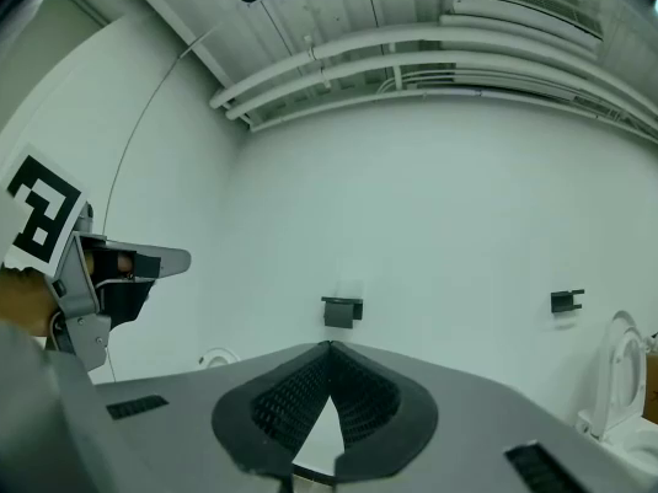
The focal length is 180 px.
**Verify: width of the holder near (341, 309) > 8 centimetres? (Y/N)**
Y

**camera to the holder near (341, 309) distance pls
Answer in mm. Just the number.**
786

